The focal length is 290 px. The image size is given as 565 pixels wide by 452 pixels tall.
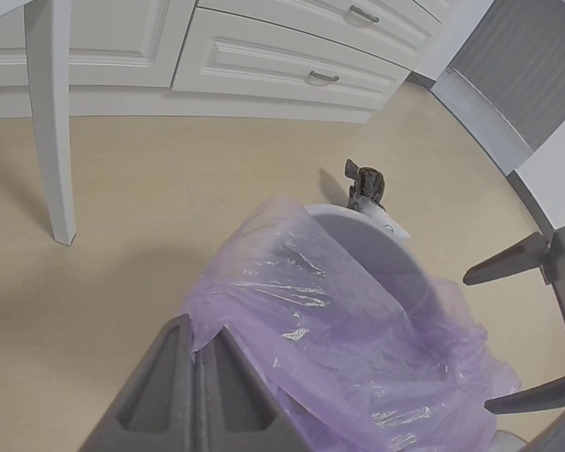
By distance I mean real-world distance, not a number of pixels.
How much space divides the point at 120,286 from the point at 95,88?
369 mm

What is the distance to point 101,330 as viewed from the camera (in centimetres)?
31.8

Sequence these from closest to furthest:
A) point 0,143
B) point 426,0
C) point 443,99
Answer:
1. point 0,143
2. point 426,0
3. point 443,99

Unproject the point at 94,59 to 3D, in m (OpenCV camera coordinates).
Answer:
(-0.307, -0.281, 0.360)

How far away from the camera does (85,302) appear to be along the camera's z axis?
0.32 meters

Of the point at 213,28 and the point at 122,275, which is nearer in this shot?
the point at 122,275

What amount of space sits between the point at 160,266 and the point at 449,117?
2.36 meters

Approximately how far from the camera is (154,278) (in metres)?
0.39

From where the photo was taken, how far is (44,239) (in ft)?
1.05

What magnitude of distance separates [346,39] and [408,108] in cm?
113.1

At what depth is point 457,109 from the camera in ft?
8.06

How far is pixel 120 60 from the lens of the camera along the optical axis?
39.2cm

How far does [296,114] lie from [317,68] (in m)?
0.17

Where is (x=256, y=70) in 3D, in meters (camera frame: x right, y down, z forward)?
(-0.045, -0.340, 0.581)

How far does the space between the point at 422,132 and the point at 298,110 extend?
3.036 ft

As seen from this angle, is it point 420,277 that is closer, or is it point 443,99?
point 420,277

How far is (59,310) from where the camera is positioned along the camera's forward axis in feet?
0.97

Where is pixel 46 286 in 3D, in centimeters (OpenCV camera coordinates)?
(-30.1, 9.5, 29.7)

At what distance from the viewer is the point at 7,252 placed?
0.919 ft

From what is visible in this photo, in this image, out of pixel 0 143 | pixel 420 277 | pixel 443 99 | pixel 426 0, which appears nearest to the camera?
pixel 420 277

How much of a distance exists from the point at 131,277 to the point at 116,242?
2.34 inches

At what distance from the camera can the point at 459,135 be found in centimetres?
188.9

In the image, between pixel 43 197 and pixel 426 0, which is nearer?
pixel 43 197
